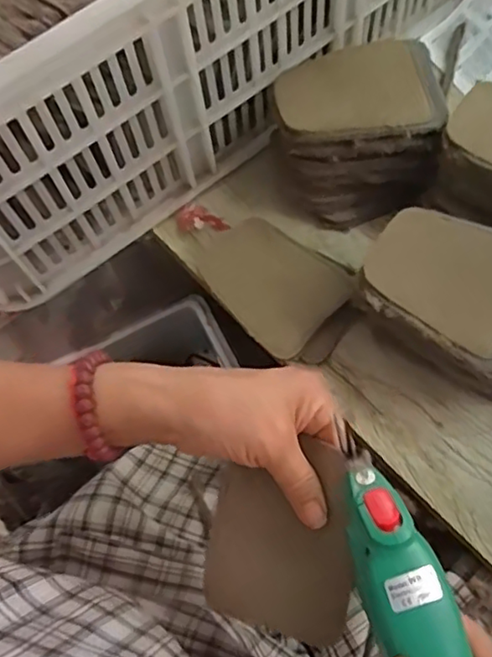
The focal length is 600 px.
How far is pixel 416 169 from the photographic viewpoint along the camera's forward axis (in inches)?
20.39

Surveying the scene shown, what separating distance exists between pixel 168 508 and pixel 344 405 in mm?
168

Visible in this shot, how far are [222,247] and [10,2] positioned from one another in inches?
8.53

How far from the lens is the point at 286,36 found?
1.747 ft

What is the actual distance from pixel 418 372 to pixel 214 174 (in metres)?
0.258

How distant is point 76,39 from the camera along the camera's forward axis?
0.395 meters

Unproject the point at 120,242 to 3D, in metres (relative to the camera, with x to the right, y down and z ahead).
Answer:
(-0.106, -0.067, 0.561)

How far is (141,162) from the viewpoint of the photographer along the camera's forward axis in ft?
1.693

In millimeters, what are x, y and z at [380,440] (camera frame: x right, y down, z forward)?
(108, 92, 462)

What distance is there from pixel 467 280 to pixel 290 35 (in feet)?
0.830

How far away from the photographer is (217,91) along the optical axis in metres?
0.521

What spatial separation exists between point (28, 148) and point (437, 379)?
0.345 meters

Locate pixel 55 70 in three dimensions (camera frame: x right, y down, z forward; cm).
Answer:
(-10.9, -14.5, 40.1)

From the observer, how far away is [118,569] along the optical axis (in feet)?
1.460

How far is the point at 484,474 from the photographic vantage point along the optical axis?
44.1 centimetres

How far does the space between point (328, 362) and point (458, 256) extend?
0.130m

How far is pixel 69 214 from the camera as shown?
50.2 cm

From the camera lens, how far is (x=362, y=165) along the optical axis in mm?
511
